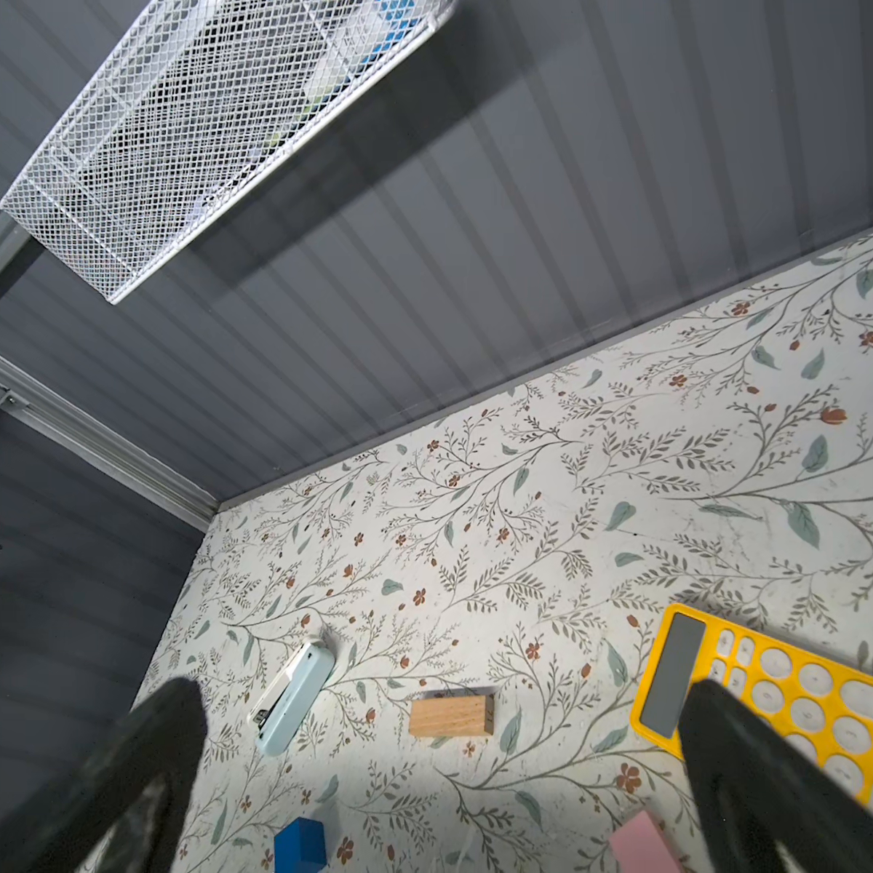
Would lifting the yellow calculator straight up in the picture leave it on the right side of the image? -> yes
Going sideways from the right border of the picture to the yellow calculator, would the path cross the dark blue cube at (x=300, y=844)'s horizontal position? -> no
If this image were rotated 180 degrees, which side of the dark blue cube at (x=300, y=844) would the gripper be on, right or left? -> left
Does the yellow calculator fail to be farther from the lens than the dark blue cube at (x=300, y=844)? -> yes
